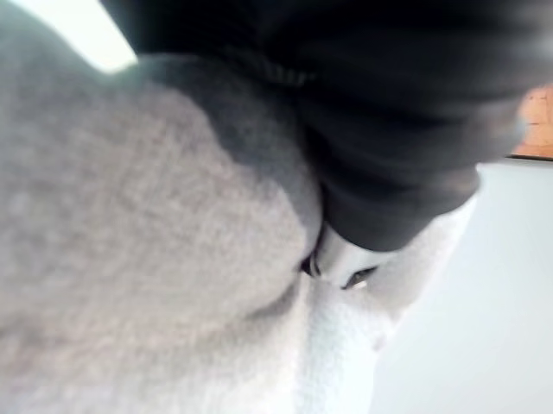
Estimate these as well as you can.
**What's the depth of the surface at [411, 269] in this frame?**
98 mm

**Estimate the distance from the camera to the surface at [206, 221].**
61 mm

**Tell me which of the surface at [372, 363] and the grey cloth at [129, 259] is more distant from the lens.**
the surface at [372, 363]

